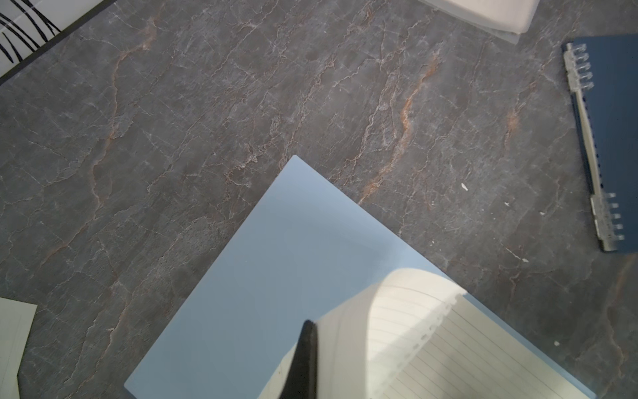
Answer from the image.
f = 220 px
Prompt: How far is the blue cover at <276, 258> from me, looking through this camera in centimeters? Format: JSON
Response: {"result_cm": 22.0}

Prompt: please estimate depth for the surface at <244, 381>
(in centimeters) Format: JSON
Response: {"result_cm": 21.1}

Prompt: From the camera, how far is the surface at <558, 92> in centimeters? Format: JSON
Response: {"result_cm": 23.8}

Prompt: depth from camera for the surface at <88, 292>
(in centimeters) Format: JSON
Response: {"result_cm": 21.7}

Prompt: In this picture, how far from the camera is the surface at <373, 172> in centimeters? Format: JSON
Response: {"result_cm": 22.9}

Prompt: what is distance of the surface at <457, 234> to the camera
(in centimeters) Format: JSON
Response: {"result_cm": 22.5}

Prompt: What depth would a depth sensor at the camera report for the surface at <261, 166> in centimeters? Format: JSON
Response: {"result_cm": 22.8}

Prompt: What distance is the surface at <285, 312> from the camera at in centimeters? Format: JSON
Response: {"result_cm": 21.6}

